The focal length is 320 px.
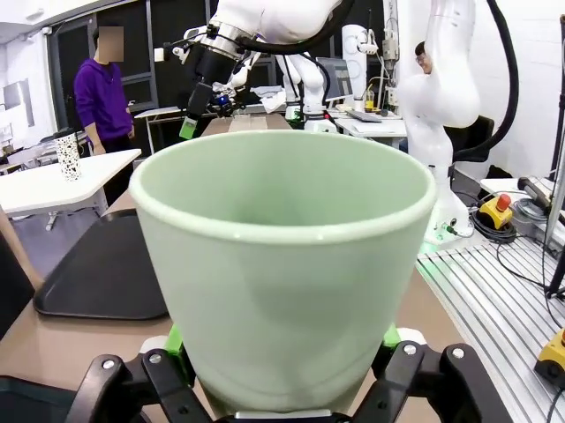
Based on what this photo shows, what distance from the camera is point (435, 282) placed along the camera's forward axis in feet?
2.015

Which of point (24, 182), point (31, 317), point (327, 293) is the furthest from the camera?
point (24, 182)

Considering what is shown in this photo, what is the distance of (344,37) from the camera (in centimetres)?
317.0

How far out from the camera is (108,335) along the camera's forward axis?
0.334m

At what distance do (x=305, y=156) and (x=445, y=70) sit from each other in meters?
0.606

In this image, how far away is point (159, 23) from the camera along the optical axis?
387.4cm

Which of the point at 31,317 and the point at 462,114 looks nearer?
the point at 31,317

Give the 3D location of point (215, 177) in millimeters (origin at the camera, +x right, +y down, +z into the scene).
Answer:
(-25, -15, 121)

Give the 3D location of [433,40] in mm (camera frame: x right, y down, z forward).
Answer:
(330, -387, 568)

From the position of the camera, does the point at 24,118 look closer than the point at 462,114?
No

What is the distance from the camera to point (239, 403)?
91 mm

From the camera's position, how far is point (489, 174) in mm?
2730

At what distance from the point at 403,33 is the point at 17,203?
15.506 feet

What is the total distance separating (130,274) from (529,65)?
3.219m

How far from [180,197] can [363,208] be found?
0.222ft

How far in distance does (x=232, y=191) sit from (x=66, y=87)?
5386mm

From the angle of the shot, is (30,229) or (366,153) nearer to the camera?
(366,153)

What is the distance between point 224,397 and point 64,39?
559.0cm

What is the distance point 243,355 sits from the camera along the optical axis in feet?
0.245

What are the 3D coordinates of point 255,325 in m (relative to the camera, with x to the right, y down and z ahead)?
(-0.006, 0.024, 0.067)

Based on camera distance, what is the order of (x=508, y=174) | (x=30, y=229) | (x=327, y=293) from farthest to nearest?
(x=30, y=229)
(x=508, y=174)
(x=327, y=293)

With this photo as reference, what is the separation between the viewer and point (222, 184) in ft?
0.406

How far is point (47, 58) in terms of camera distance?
353.5cm
